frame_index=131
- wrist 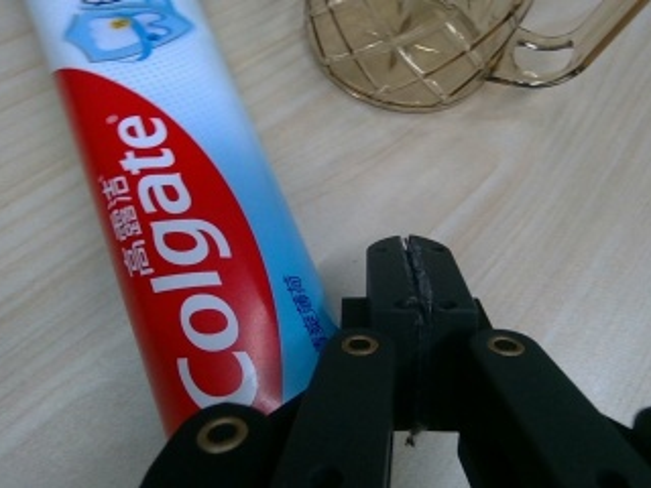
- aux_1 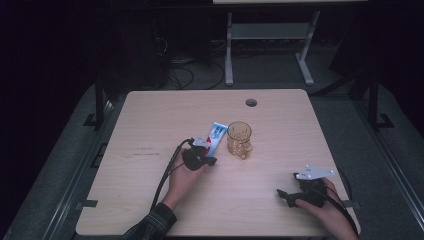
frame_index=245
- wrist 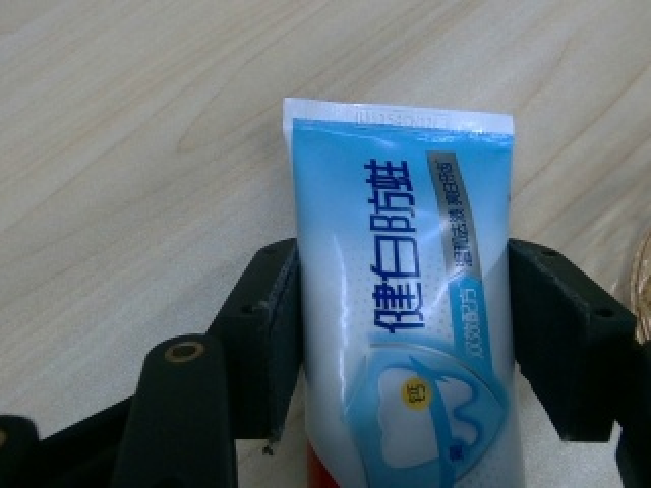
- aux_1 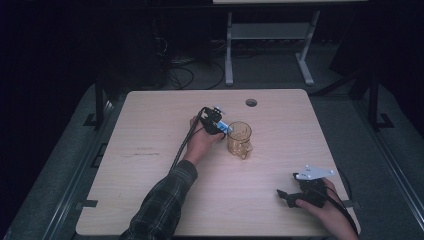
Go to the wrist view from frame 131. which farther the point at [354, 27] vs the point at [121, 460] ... The point at [354, 27]
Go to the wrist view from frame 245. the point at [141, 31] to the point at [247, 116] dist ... 4cm
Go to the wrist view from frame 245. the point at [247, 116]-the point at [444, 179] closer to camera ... The point at [444, 179]
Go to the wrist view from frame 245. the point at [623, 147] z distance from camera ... 11cm
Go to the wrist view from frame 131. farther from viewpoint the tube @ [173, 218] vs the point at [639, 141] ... The point at [639, 141]
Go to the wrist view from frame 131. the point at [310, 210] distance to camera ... 13cm
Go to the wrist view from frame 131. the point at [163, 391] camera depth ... 9cm
